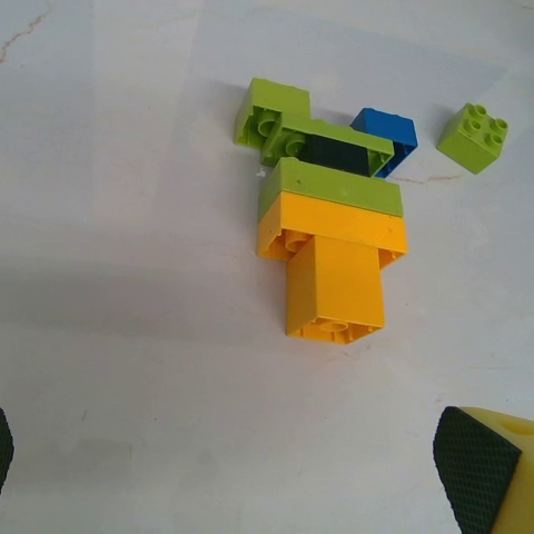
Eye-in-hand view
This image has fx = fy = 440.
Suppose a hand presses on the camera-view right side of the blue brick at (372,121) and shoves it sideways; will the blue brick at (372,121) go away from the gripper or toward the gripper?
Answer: toward the gripper
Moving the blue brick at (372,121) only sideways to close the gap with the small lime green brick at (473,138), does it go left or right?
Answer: right
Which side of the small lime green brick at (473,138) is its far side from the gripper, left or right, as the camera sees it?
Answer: right
